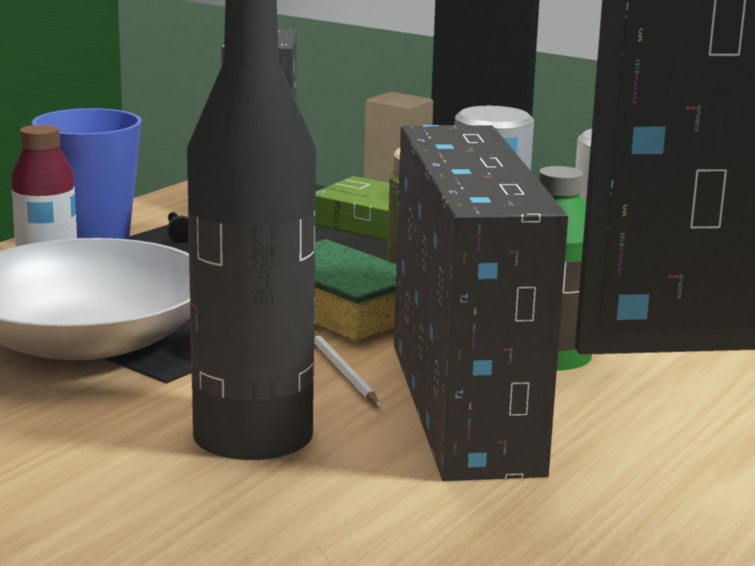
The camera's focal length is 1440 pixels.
Along the camera's viewing axis, the bolt near (178, 228) is 124 centimetres out.
Along the camera's viewing axis, the pencil near (345, 369) is 99 centimetres out.
The range from the camera to the point at (624, 346) is 70 centimetres.
Seen from the camera, the point at (362, 326) lies at a depth of 105 centimetres.
Taking the point at (298, 434) as the reference, the cup near (99, 166) is farther away by 30 centimetres.
